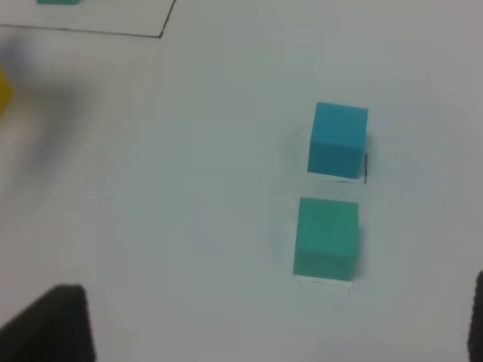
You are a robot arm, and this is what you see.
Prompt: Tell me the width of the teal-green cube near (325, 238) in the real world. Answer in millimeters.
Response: 41

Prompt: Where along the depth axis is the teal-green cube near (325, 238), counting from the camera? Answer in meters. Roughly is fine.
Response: 0.36

